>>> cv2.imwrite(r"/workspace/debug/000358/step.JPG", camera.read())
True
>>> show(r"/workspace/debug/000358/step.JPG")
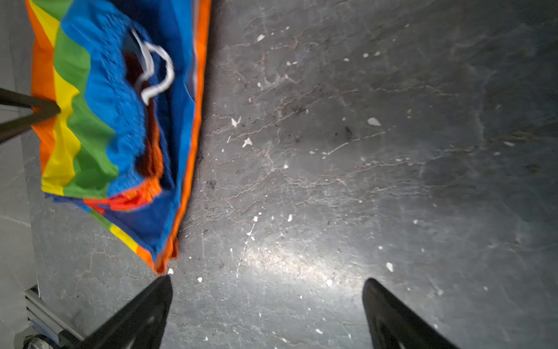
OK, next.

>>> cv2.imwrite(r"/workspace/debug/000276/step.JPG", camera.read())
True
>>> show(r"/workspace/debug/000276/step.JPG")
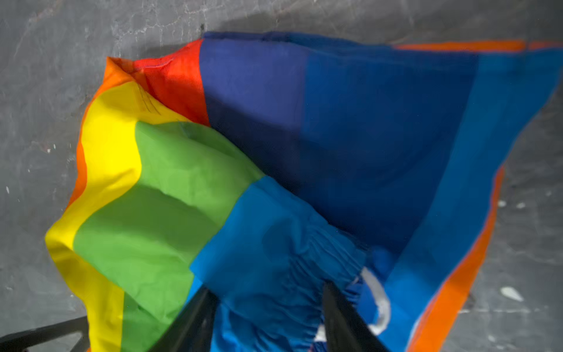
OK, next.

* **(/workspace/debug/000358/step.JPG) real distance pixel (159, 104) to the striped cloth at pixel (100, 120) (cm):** 6.6
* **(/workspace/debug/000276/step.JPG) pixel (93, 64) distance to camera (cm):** 21.2
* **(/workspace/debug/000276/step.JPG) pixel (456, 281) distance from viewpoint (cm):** 10.8
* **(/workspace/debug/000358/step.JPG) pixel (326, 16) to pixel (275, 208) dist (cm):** 15.7
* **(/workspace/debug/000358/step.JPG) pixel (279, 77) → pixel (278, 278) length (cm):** 17.9
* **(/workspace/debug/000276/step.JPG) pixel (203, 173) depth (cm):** 10.4
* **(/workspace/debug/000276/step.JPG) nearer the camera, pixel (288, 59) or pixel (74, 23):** pixel (288, 59)
